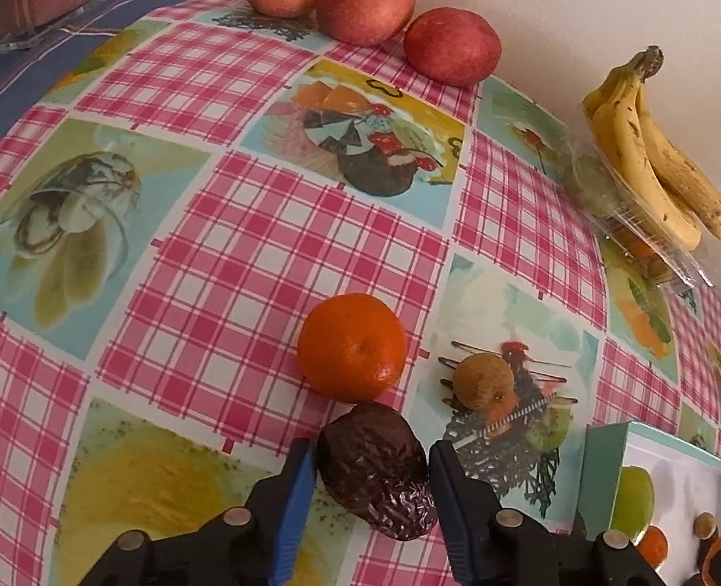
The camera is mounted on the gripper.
Operator: depth from camera for the wrinkled dark fruit at column 376, row 472
Robot: 3.9 inches
Operator: depth of the table at column 221, row 267
Robot: 5.7 inches
Operator: Can you see whether the point at column 552, row 163 or the point at column 211, row 432 is farther from the camera?
Robot: the point at column 552, row 163
